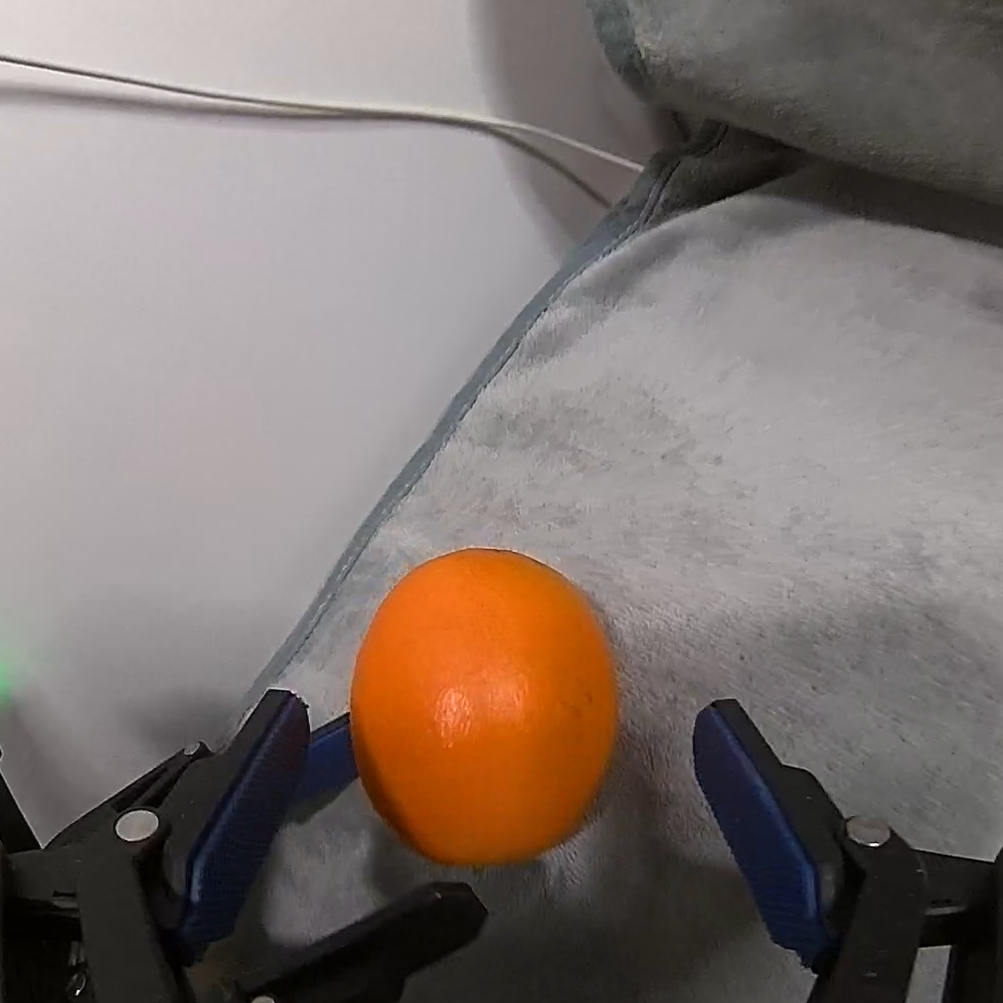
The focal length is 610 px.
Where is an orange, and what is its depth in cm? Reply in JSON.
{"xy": [486, 676], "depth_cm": 11.9}
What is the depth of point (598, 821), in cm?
14.1
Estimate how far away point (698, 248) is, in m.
0.187
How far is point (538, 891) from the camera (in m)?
0.140
